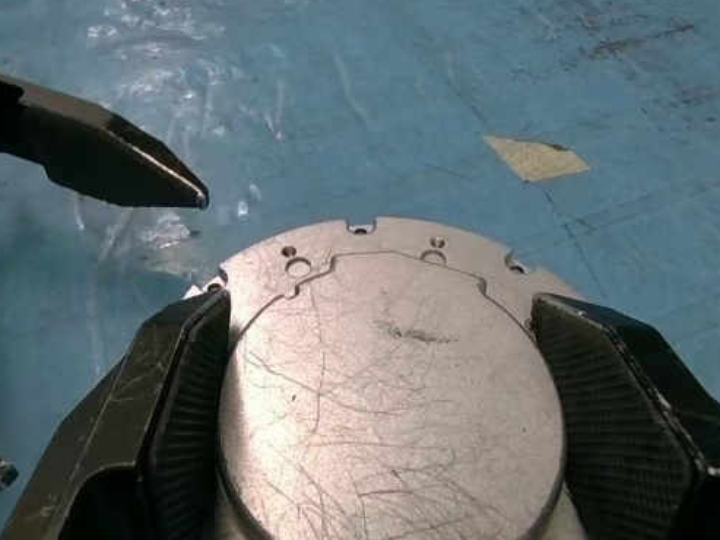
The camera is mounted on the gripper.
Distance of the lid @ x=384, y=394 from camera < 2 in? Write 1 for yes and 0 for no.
0
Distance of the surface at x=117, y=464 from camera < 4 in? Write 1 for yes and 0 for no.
1
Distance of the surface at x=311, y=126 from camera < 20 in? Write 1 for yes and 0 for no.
1
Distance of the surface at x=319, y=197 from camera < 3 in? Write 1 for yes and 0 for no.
0
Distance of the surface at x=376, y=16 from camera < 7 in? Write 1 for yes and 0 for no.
0
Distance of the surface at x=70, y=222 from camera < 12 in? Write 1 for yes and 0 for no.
1
